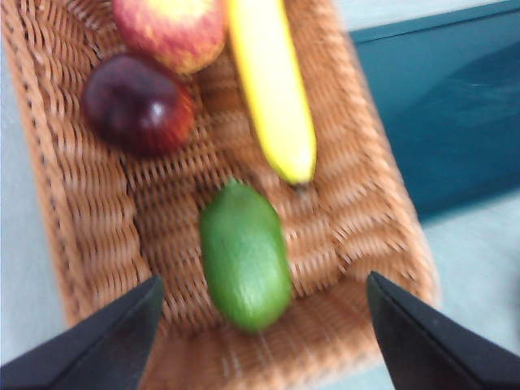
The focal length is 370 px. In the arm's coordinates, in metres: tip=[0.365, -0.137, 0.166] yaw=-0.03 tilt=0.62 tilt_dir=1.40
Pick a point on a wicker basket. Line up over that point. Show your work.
Wicker basket: at (350, 203)
Where the gripper would land: (253, 286)
Gap right in the image ≈ 0.065 m
Gap up in the image ≈ 0.053 m
Image right, in the arm's axes = (cos(yaw), sin(yaw)) = (cos(-0.03), sin(-0.03)) = (1.000, -0.030)
Image up, in the arm's axes = (-sin(yaw), cos(yaw)) = (0.030, 1.000)
Move = gap right × image right + gap up × image up = 0.065 × (1.000, -0.030) + 0.053 × (0.030, 1.000) = (0.067, 0.051) m
New position = tip + move = (0.365, -0.137) + (0.067, 0.051) = (0.432, -0.086) m
Length of the move = √(0.067² + 0.051²) = 0.084 m
Lined up before moving (within 0.02 m)? 0.084 ≥ 0.02, so no
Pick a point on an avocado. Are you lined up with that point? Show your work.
Avocado: at (244, 257)
Where the gripper would land: (253, 286)
Gap right in the image ≈ -0.005 m
Gap up in the image ≈ 0.015 m
Image right, in the arm's axes = (cos(yaw), sin(yaw)) = (cos(-0.03), sin(-0.03)) = (1.000, -0.030)
Image up, in the arm's axes = (-sin(yaw), cos(yaw)) = (0.030, 1.000)
Move = gap right × image right + gap up × image up = -0.005 × (1.000, -0.030) + 0.015 × (0.030, 1.000) = (-0.005, 0.015) m
New position = tip + move = (0.365, -0.137) + (-0.005, 0.015) = (0.360, -0.122) m
Length of the move = √((-0.005)² + 0.015²) = 0.016 m
Lined up (within 0.02 m)? 0.016 < 0.02, so yes
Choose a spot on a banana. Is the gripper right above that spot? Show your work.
Banana: at (270, 85)
Where the gripper would land: (253, 286)
Gap right in the image ≈ 0.010 m
Gap up in the image ≈ 0.125 m
Image right, in the arm's axes = (cos(yaw), sin(yaw)) = (cos(-0.03), sin(-0.03)) = (1.000, -0.030)
Image up, in the arm's axes = (-sin(yaw), cos(yaw)) = (0.030, 1.000)
Move = gap right × image right + gap up × image up = 0.010 × (1.000, -0.030) + 0.125 × (0.030, 1.000) = (0.014, 0.125) m
New position = tip + move = (0.365, -0.137) + (0.014, 0.125) = (0.379, -0.012) m
Length of the move = √(0.014² + 0.125²) = 0.126 m
Lined up (within 0.02 m)? 0.126 ≥ 0.02, so no
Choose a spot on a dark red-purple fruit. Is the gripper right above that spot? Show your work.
Dark red-purple fruit: at (140, 102)
Where the gripper would land: (253, 286)
Gap right in the image ≈ -0.064 m
Gap up in the image ≈ 0.099 m
Image right, in the arm's axes = (cos(yaw), sin(yaw)) = (cos(-0.03), sin(-0.03)) = (1.000, -0.030)
Image up, in the arm's axes = (-sin(yaw), cos(yaw)) = (0.030, 1.000)
Move = gap right × image right + gap up × image up = -0.064 × (1.000, -0.030) + 0.099 × (0.030, 1.000) = (-0.061, 0.101) m
New position = tip + move = (0.365, -0.137) + (-0.061, 0.101) = (0.304, -0.036) m
Length of the move = √((-0.061)² + 0.101²) = 0.118 m
Lined up (within 0.02 m)? 0.118 ≥ 0.02, so no
